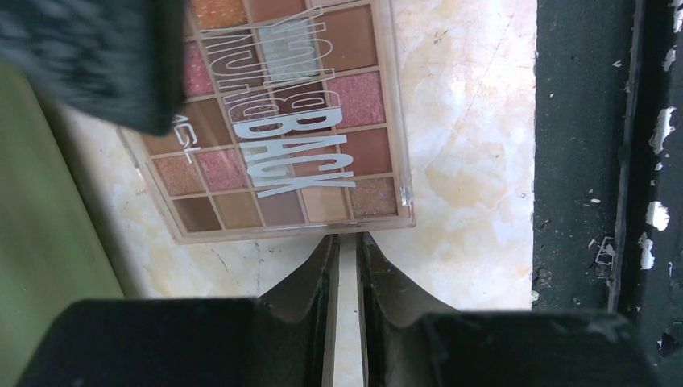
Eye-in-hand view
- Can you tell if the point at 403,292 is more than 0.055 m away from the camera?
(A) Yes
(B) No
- (A)
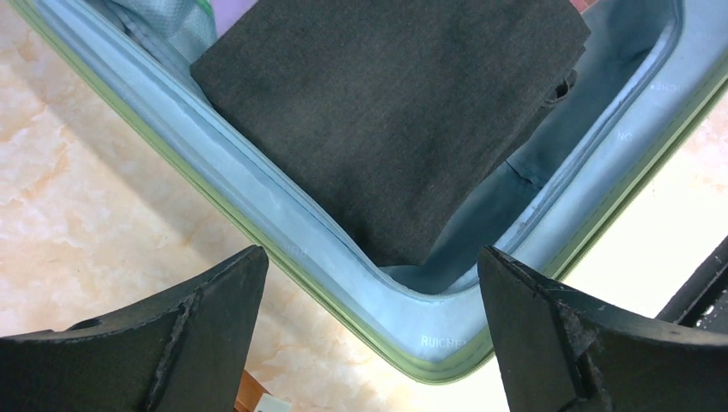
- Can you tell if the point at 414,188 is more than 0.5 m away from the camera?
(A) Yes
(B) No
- (B)
